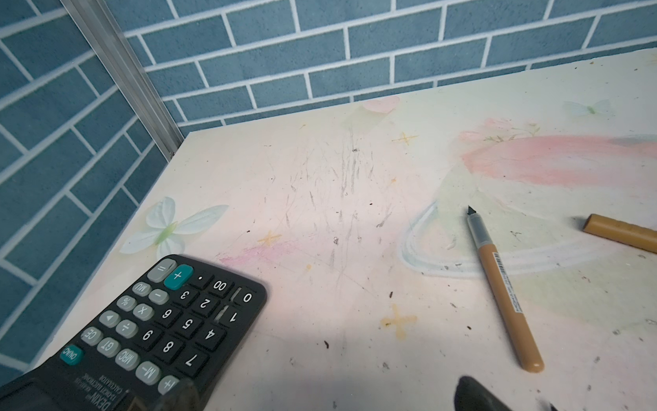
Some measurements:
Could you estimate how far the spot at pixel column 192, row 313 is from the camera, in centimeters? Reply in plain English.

The distance from the camera to the spot at pixel column 192, row 313 is 19.1 cm.

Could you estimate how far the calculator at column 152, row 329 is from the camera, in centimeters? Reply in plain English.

The distance from the camera to the calculator at column 152, row 329 is 18.2 cm.

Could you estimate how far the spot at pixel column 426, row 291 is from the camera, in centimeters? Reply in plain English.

The distance from the camera to the spot at pixel column 426, row 291 is 18.7 cm.

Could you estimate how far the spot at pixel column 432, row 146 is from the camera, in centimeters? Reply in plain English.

The distance from the camera to the spot at pixel column 432, row 146 is 30.9 cm.

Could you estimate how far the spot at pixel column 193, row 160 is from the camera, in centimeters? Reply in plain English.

The distance from the camera to the spot at pixel column 193, row 160 is 38.7 cm.

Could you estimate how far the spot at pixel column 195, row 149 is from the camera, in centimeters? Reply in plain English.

The distance from the camera to the spot at pixel column 195, row 149 is 41.0 cm.

